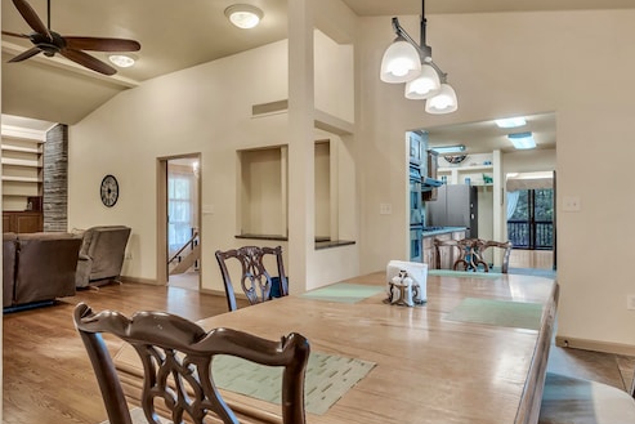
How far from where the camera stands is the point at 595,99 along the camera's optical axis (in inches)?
125

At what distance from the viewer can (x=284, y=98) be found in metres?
4.88

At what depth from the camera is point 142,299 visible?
5106mm

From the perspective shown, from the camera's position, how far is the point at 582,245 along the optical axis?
3211 millimetres

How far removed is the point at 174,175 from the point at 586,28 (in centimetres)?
778

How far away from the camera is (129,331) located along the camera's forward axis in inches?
24.6

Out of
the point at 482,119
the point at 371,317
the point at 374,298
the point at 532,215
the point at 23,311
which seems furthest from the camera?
the point at 532,215

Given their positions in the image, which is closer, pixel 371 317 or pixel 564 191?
pixel 371 317

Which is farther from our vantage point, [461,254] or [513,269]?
[513,269]

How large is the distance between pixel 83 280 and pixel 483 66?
564 cm

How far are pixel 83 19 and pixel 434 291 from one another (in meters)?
4.61

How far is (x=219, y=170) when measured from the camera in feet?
17.8

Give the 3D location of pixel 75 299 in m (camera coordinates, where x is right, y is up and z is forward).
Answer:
(-3.17, -1.15, 5.22)

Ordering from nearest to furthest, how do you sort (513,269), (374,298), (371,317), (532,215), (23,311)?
(371,317) → (374,298) → (23,311) → (513,269) → (532,215)

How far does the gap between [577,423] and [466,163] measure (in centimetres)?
892

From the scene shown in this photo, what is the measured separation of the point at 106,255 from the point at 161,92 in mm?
2575

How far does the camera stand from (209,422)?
2.70 feet

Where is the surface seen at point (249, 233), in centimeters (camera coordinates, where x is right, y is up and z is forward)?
(-91, -29, 538)

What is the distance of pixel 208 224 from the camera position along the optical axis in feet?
18.1

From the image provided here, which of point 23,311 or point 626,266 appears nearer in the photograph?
point 626,266

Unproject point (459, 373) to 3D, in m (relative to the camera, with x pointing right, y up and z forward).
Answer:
(0.34, -0.39, 0.99)

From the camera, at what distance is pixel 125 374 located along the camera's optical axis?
101 cm

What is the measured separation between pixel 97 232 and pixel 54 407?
391 cm
